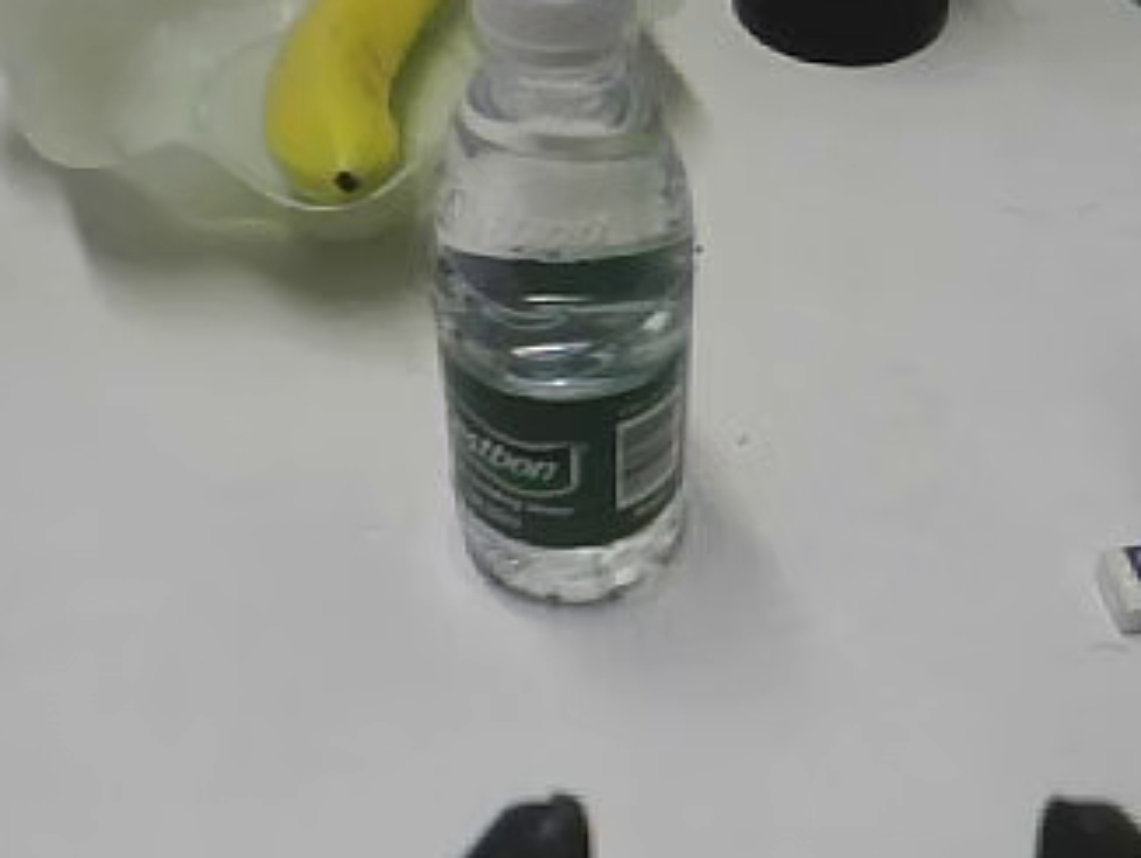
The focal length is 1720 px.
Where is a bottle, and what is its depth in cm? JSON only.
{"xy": [565, 208], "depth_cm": 34.4}
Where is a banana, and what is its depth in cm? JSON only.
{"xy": [330, 124], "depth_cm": 46.1}
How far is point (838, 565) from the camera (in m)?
0.443
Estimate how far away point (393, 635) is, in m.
0.422
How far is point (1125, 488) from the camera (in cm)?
46.7
